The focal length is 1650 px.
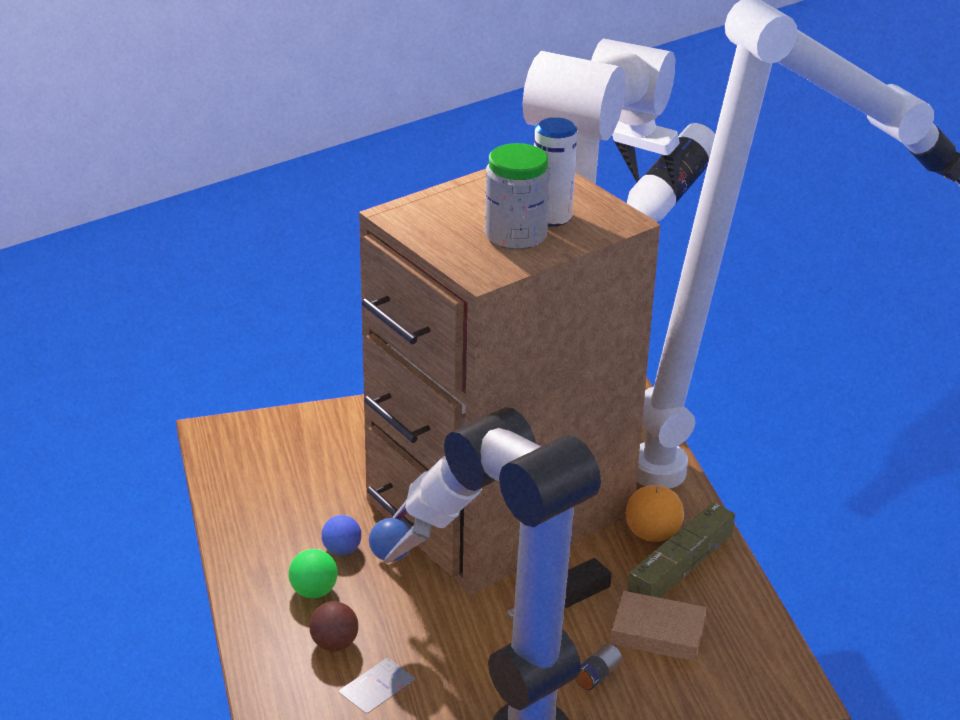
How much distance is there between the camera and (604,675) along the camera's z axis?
212.6 cm

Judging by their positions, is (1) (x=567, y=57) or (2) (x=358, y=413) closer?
(1) (x=567, y=57)

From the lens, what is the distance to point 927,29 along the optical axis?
5.587 metres

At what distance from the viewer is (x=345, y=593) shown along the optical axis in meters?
2.270

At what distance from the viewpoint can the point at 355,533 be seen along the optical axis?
230.8 cm

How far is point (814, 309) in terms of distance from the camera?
13.529ft

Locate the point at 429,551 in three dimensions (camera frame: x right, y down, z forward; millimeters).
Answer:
(-70, 266, 2301)

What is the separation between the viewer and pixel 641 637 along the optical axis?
2176mm

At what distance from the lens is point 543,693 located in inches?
76.47

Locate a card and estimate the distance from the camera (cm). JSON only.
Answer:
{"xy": [377, 685], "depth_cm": 212.7}

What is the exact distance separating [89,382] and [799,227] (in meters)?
1.922

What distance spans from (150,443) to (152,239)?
889mm

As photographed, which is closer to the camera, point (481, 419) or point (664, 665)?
point (481, 419)

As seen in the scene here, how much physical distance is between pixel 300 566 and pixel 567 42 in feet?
10.687

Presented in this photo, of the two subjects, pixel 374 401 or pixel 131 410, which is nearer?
pixel 374 401

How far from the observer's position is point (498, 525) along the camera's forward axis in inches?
88.06

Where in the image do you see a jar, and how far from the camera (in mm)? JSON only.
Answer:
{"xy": [517, 196], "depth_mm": 2041}

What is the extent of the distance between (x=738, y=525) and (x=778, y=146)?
69.08 inches

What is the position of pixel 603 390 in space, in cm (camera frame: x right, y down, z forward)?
(16.7, 4.1, 224.0)
